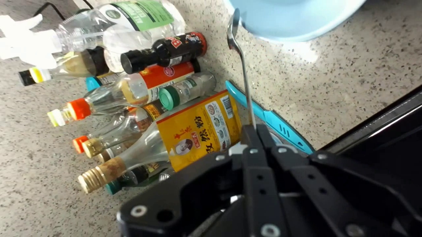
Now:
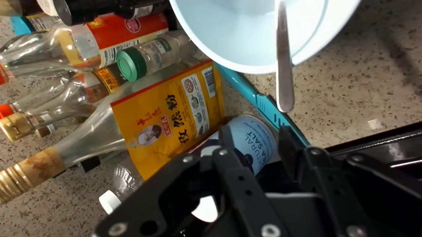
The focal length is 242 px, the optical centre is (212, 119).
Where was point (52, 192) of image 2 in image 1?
[111, 207]
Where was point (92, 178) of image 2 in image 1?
hidden
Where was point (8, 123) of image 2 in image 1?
[89, 144]
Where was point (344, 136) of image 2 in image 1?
[334, 133]
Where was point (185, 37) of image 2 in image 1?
[207, 76]
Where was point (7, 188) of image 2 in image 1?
[92, 181]
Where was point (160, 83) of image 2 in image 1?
[189, 108]
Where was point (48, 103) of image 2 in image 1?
[112, 131]
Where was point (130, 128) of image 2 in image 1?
[169, 140]
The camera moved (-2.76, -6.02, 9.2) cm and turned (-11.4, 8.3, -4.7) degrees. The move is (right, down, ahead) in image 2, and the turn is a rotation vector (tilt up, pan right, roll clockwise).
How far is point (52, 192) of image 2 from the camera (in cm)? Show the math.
Match in image 1: (111, 207)
Lens distortion: small
With the camera's turn undone = (111, 207) rotated by (11.4, -8.3, 4.7) degrees = (68, 150)
Disparity in y = 150 - 192 = -42 px
Pixels from centre = 150 - 119 = 31 px
Depth = (focal length · move down - pixels from centre · move ahead) / disparity = (242 · (-6.02) - 31 · 9.2) / (-42) = (-1456.84 - 285.2) / (-42) = -1742.04 / (-42) = 41.5 cm
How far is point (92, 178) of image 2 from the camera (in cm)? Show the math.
Match in image 1: hidden, so can't triangulate
Depth ≈ 45.6 cm
